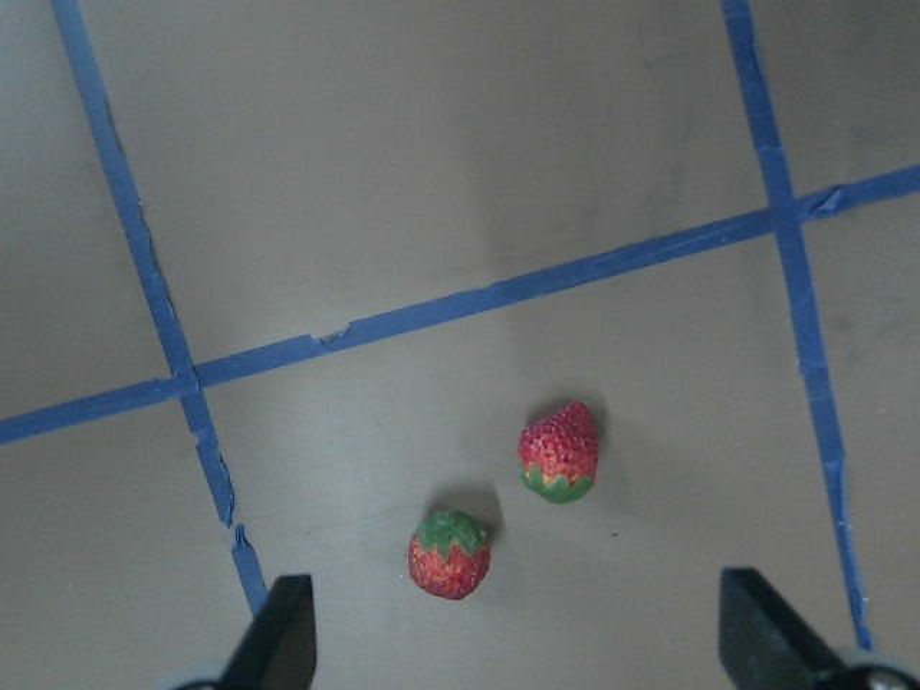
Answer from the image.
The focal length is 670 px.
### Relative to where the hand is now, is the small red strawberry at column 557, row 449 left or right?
right

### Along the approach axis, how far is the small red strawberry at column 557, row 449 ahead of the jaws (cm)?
8.3 cm

